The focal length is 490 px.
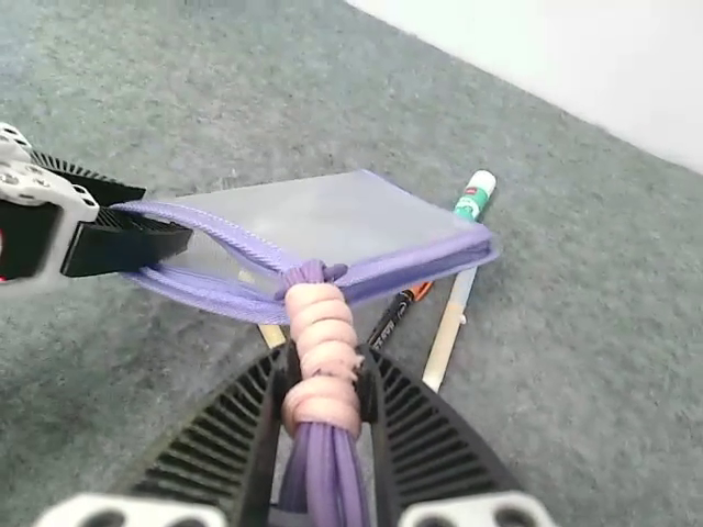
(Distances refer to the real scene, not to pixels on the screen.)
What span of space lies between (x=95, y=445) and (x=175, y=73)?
321 mm

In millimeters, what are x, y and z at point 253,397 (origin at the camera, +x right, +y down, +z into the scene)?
(-23, 28, 104)

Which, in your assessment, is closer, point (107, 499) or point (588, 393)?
point (107, 499)

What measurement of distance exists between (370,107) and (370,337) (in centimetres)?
23.8

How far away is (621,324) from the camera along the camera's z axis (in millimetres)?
362

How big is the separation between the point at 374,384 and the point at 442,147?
14.24 inches

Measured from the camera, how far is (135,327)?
0.304 meters

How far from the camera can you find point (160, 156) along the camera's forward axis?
0.384 meters

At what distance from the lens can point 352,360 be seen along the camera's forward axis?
11.9 cm

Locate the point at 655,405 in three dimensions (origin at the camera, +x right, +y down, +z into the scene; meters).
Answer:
(0.193, 0.094, 0.329)

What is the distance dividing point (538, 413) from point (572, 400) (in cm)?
2.7

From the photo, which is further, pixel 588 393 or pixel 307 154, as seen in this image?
pixel 307 154

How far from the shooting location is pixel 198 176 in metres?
0.379

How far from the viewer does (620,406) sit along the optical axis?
1.064 feet

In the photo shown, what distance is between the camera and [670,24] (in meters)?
0.410

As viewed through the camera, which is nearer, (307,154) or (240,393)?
(240,393)

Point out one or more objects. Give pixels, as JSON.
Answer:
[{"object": "cord", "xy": [320, 331]}]

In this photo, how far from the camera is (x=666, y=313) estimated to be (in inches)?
14.73
